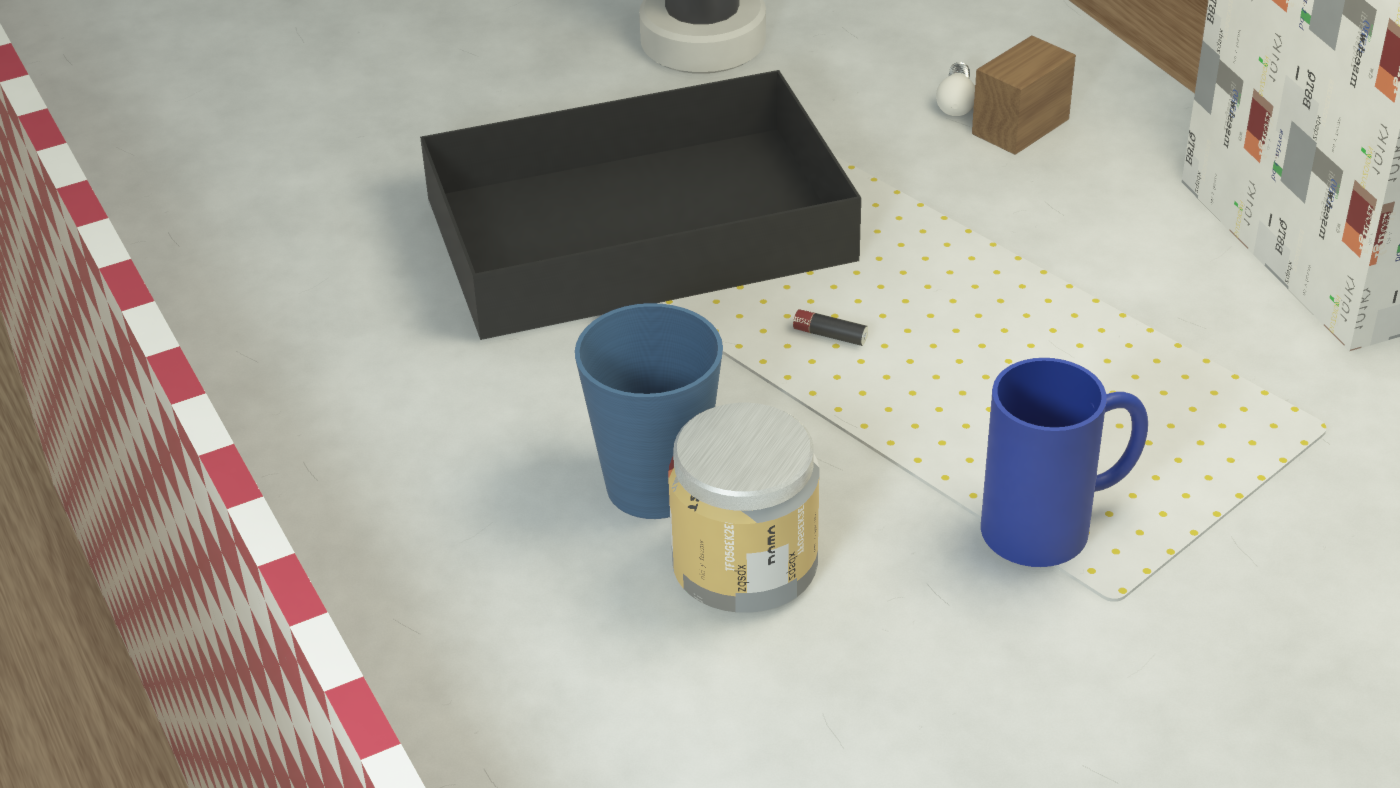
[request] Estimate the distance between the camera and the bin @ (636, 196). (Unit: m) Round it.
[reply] The depth is 1.6 metres.
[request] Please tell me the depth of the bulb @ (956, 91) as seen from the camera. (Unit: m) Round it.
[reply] About 1.6 metres.
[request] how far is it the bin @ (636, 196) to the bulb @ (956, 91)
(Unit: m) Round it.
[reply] Estimated: 0.3 metres.
